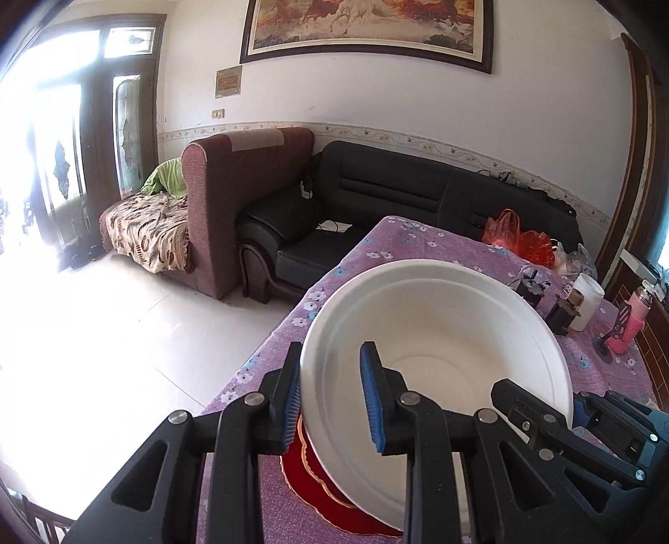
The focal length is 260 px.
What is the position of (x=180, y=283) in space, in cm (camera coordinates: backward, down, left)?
(-152.9, 0.8, 104.6)

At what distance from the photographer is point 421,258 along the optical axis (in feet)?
1.785

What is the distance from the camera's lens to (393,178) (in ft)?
4.633

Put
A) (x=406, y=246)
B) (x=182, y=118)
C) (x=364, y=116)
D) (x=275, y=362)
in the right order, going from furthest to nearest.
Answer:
(x=182, y=118)
(x=364, y=116)
(x=406, y=246)
(x=275, y=362)

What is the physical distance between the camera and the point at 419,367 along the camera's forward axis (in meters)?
0.166

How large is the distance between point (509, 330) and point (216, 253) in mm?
1339

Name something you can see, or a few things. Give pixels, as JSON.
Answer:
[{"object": "glass doors", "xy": [50, 167]}]

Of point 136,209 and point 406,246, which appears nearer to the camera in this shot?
point 406,246

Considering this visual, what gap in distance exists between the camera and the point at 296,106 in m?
1.603

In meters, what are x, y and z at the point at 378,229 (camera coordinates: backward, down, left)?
(-0.625, -0.130, -0.109)

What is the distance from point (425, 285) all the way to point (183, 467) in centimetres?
16.2

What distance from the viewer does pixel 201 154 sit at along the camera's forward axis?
0.915m

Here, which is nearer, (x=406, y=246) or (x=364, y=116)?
(x=406, y=246)

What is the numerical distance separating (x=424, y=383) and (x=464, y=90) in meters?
1.786

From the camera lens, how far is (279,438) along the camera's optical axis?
6.5 cm

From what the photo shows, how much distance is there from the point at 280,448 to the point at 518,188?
5.887 feet

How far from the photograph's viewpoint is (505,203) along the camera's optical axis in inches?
47.49

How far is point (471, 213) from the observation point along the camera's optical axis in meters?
1.284
